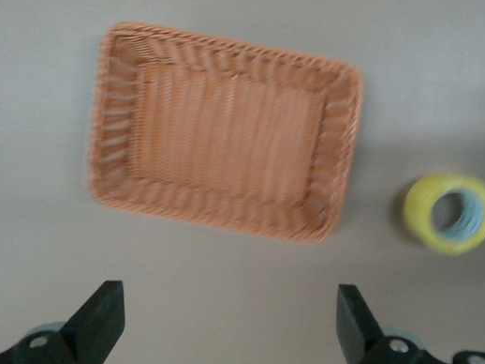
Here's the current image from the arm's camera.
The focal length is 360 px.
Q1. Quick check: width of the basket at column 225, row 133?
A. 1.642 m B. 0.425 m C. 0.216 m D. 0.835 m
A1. C

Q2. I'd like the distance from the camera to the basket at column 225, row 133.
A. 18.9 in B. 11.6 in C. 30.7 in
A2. A

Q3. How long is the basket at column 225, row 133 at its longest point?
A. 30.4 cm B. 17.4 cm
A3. A

